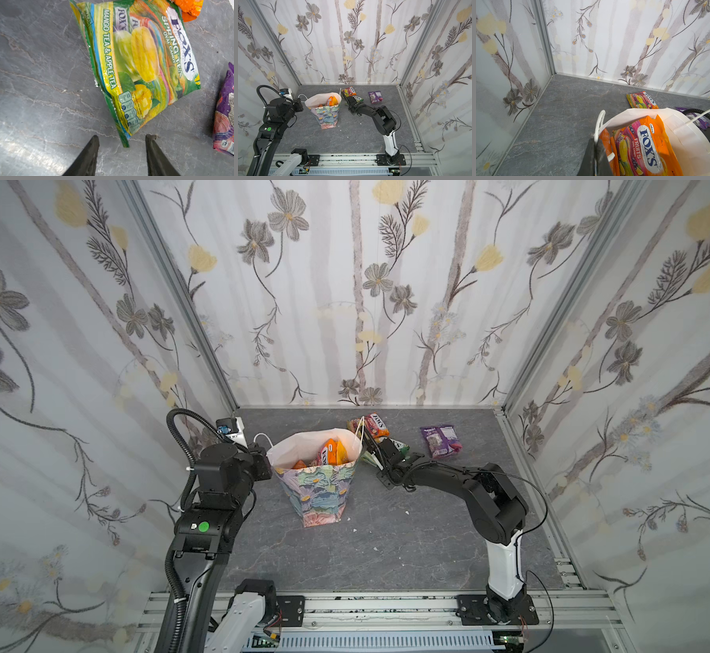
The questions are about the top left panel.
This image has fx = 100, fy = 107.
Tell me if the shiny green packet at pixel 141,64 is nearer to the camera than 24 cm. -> Yes
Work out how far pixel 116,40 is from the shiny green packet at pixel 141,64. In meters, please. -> They're about 0.031 m apart.
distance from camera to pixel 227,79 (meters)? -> I'd say 0.184 m.
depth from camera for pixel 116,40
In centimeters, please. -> It's roughly 9.1 cm from the lens.
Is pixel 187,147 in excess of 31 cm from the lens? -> No
